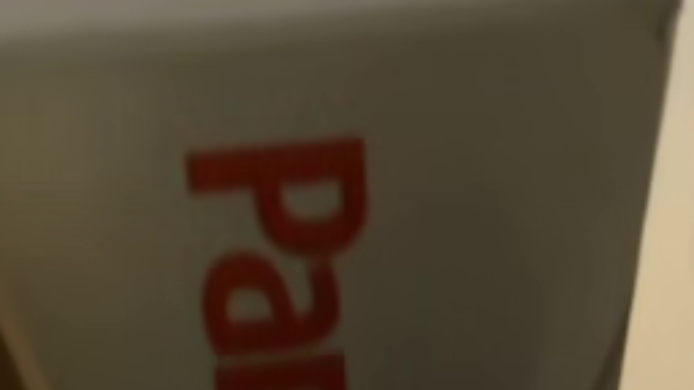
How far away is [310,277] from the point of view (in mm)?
60

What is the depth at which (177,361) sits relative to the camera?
6.1 cm

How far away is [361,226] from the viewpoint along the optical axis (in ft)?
0.193

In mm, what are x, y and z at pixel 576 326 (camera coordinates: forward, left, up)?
(64, -17, -10)

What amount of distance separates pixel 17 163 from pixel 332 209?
0.020m

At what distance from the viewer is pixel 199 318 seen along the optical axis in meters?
0.060

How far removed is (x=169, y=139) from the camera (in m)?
0.055

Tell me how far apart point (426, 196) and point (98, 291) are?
23 millimetres

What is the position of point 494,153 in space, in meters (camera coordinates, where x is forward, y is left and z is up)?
(0.058, -0.010, 0.003)

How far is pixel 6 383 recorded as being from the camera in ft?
0.860

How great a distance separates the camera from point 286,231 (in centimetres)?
5.8

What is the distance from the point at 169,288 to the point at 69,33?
18 millimetres

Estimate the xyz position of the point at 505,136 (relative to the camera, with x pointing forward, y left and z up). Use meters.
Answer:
(0.058, -0.010, 0.004)

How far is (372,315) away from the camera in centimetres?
6.2

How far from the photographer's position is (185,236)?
58 mm
